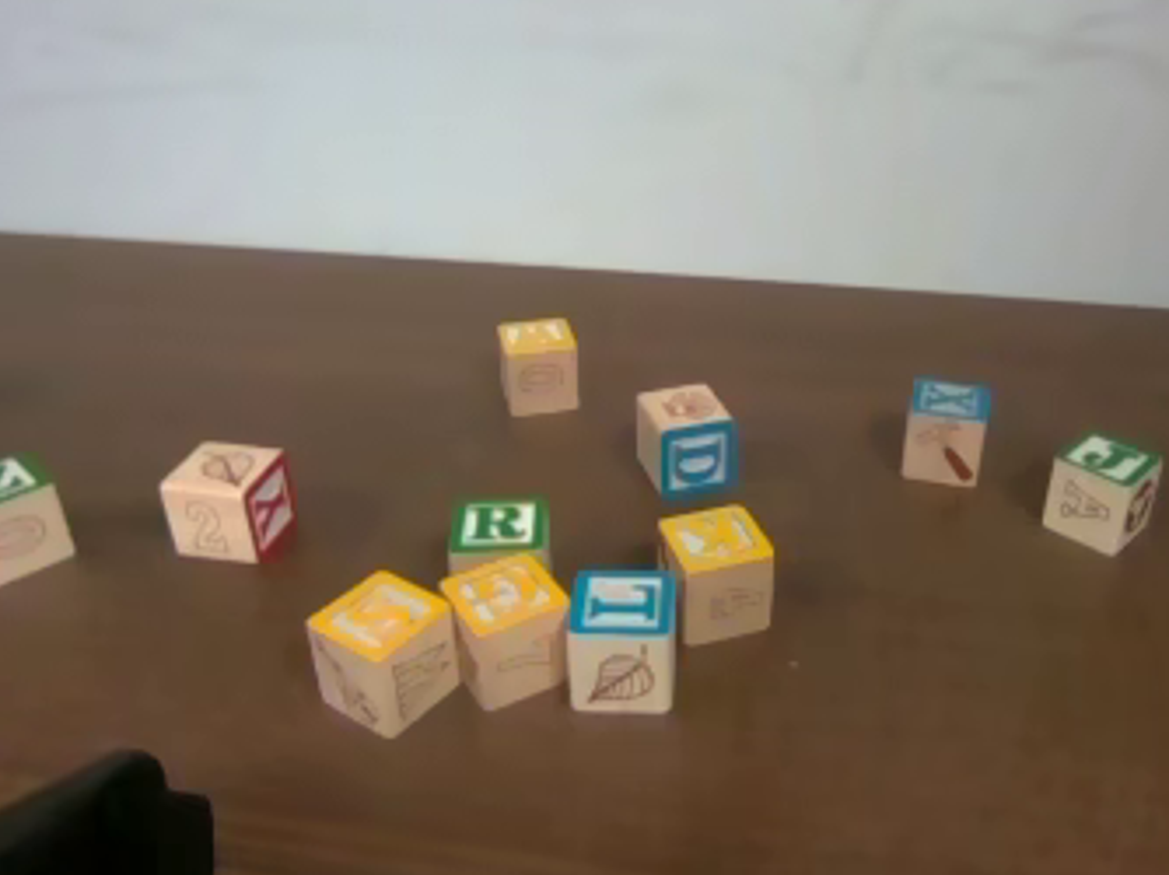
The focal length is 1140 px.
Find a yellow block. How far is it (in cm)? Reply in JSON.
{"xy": [719, 537], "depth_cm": 36.9}
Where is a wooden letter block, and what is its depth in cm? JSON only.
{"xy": [12, 544], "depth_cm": 38.2}
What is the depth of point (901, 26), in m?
0.56
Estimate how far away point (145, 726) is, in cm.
33.1
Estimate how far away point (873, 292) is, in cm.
62.6
